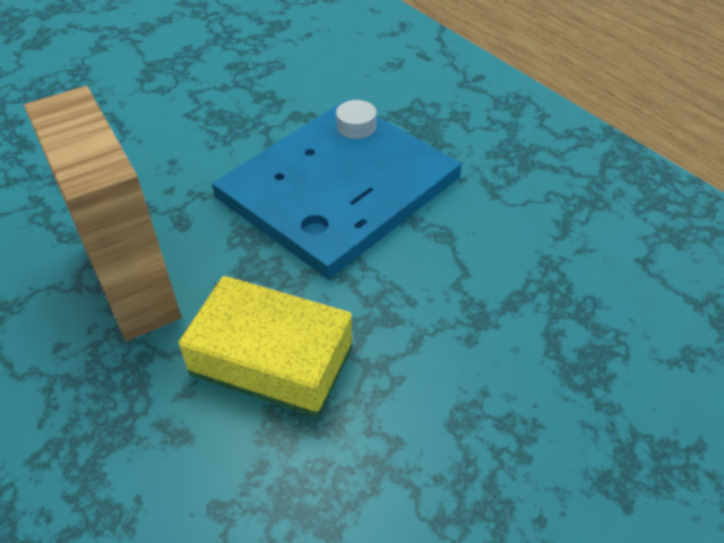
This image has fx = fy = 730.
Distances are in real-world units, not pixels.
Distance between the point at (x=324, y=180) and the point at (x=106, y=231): 20.5 cm
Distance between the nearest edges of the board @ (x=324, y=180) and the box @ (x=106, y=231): 6.8 cm
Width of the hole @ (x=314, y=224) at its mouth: 2.1 cm
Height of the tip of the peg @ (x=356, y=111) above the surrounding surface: 1.5 cm
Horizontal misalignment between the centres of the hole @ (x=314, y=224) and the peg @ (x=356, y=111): 12.6 cm
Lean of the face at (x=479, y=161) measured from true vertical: 90°
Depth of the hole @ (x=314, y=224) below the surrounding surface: 0.9 cm
